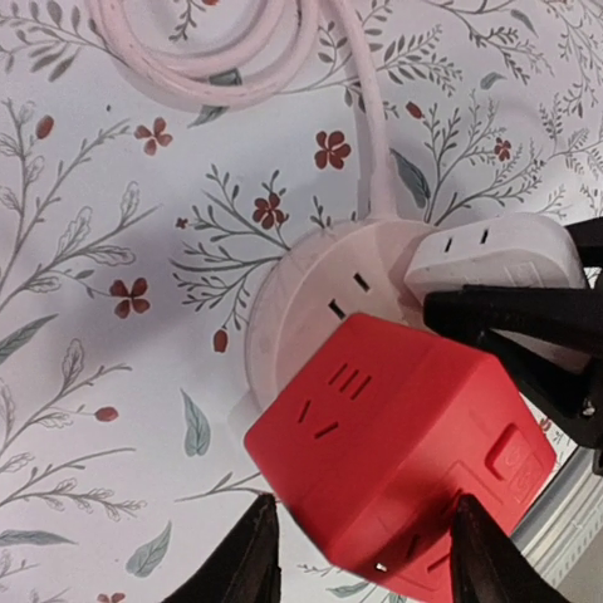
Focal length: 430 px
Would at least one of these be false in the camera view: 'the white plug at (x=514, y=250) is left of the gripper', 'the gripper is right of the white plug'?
yes
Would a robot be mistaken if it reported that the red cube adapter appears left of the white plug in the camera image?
no
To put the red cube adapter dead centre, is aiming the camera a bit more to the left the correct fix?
no
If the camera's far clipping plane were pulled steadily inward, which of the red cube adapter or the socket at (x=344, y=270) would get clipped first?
the socket
